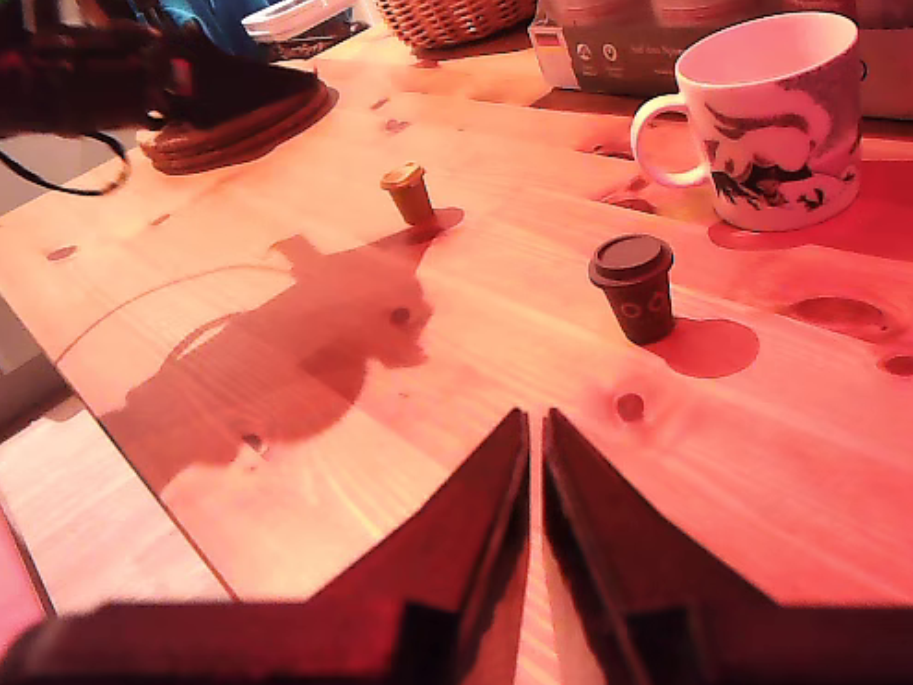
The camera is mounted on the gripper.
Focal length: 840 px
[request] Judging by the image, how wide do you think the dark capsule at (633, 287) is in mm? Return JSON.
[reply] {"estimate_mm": 30}
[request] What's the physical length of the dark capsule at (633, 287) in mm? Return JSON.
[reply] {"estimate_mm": 48}
